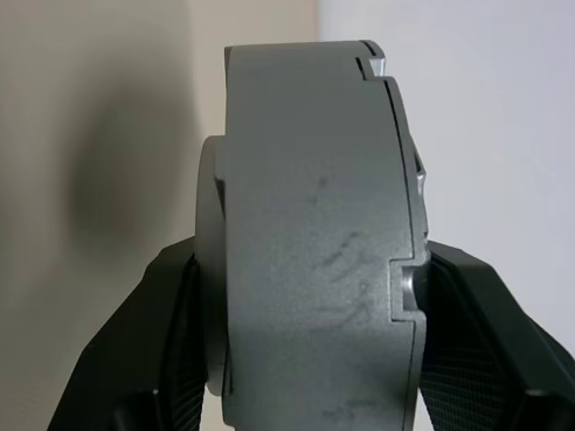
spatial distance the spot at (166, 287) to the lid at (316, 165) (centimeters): 3
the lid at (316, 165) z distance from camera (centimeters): 7
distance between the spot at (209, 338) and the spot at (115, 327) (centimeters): 2
